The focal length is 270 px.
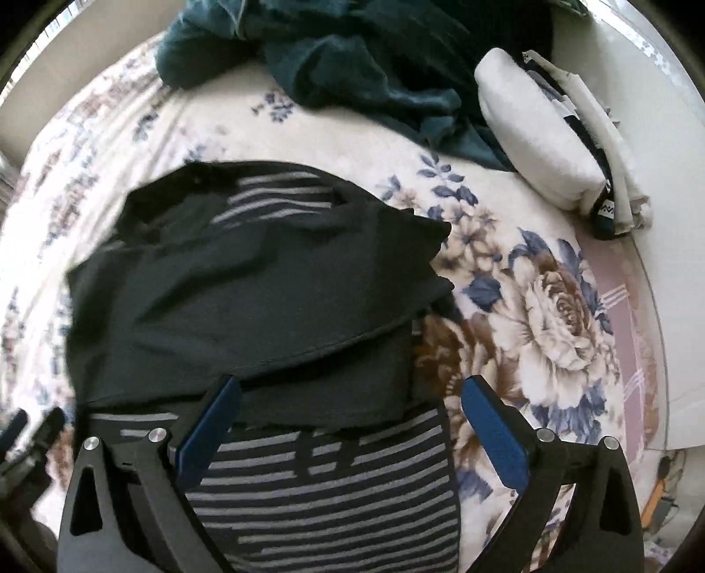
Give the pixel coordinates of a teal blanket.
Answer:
(352,66)

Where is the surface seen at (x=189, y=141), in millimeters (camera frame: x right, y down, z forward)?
(-218, -210, 275)

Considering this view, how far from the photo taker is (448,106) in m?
0.268

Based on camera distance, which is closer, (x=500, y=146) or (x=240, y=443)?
(x=240, y=443)

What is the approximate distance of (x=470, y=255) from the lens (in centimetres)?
26.5

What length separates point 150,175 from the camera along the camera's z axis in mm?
258

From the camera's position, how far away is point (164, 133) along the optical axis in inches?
10.97

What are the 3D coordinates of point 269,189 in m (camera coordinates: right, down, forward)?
(-0.084, -0.110, 0.254)

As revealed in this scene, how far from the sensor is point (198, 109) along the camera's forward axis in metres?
0.294

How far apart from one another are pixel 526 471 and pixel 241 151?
1.178 ft

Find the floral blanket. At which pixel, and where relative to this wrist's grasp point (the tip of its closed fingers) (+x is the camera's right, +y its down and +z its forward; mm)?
[550, 308], offset (235, -23, 130)

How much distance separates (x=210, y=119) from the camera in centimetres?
28.7

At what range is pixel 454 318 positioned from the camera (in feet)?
0.820

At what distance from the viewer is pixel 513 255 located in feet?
0.882

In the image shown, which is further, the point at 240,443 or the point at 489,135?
the point at 489,135

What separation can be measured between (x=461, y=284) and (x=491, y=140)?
0.753 feet

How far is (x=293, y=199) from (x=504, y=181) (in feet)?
0.880

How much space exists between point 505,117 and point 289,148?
0.272 metres

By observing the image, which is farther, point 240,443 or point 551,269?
point 551,269
